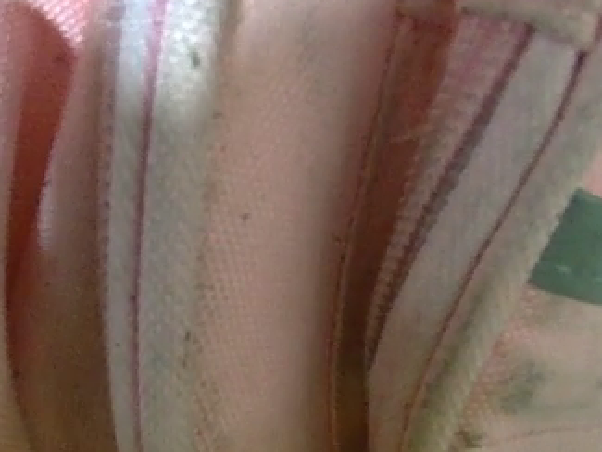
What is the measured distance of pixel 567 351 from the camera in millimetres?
116

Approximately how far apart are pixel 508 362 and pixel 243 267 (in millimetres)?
51

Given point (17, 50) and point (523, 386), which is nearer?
point (17, 50)

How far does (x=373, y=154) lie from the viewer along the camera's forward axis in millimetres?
91

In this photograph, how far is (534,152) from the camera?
0.268 feet

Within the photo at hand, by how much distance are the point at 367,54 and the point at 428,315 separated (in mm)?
31

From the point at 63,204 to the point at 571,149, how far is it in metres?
0.054

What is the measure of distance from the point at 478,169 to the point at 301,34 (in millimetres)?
25

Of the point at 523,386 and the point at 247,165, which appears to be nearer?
the point at 247,165

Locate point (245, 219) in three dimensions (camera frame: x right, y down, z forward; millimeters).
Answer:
(-6, -1, 75)

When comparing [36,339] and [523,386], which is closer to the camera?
[36,339]

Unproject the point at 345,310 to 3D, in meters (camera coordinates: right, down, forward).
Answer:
(0.005, 0.011, 0.094)

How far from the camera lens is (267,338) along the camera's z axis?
0.080m

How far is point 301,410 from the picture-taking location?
0.287 feet

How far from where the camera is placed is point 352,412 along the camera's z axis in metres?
0.096

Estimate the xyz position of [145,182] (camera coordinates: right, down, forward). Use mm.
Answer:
(-15, -4, 68)

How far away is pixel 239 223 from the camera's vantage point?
74mm

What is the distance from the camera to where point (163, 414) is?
73mm

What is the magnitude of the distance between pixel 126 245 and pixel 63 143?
0.040 ft

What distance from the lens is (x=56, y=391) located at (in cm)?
7.8
